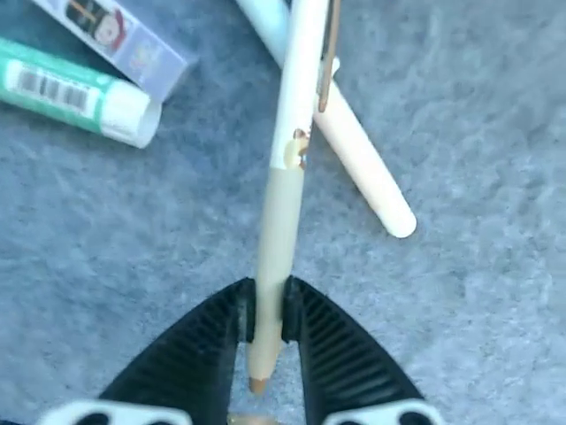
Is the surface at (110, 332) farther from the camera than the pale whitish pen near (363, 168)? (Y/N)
Y.
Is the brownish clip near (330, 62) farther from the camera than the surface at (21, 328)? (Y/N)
N.
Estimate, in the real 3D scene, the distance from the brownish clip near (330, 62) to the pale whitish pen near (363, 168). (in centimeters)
3.6 centimeters.
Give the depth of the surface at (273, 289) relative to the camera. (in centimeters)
12.4 centimeters.
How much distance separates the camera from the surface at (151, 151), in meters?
0.145 meters.
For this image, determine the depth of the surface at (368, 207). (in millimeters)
152 millimeters.
